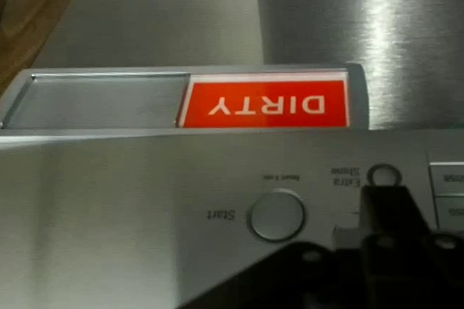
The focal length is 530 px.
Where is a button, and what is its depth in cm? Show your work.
Position in the image: (276, 215)
Opposite edges: (258, 235), (297, 197)
Span in pixels = sqrt((297 - 258)**2 + (235 - 197)**2) = 54 px
Real span ~ 2.1 cm
Depth = focal length * real span / span in pixels = 530 * 2.1 / 54 = 20.6 cm
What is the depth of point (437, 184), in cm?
20.2
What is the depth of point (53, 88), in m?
0.263
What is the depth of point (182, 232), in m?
0.198
